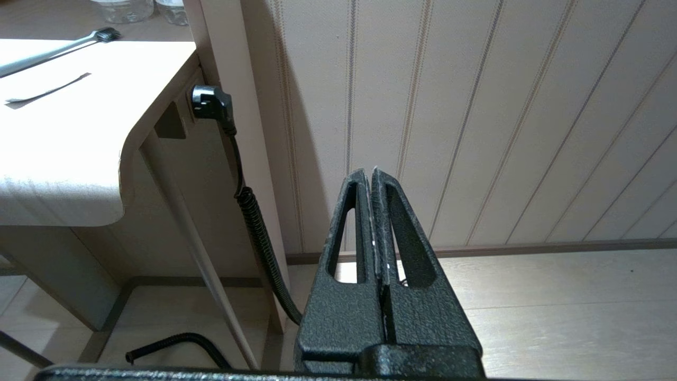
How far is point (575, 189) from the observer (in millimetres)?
913

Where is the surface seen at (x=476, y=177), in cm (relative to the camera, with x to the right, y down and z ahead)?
(34.8, -3.1, 87.1)

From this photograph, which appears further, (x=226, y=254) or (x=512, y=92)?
(x=226, y=254)

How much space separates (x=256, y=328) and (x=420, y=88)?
79.2 centimetres

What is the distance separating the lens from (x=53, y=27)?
408 millimetres

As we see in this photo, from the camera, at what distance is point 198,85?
373 mm

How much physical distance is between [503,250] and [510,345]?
0.301 metres

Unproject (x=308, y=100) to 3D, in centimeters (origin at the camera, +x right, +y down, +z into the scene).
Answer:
(-6.5, -18.1, 69.7)

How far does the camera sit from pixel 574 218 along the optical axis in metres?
1.004

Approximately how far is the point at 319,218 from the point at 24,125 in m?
0.743

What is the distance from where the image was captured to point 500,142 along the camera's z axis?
789 mm

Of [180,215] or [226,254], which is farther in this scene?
[226,254]

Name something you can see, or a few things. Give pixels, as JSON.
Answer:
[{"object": "black cable", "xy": [253, 221]}]

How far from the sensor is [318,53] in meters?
0.626

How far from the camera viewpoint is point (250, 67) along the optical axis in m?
0.618

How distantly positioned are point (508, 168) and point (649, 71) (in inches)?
12.61

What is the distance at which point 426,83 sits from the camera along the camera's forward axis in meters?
0.676

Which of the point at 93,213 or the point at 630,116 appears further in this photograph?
the point at 630,116
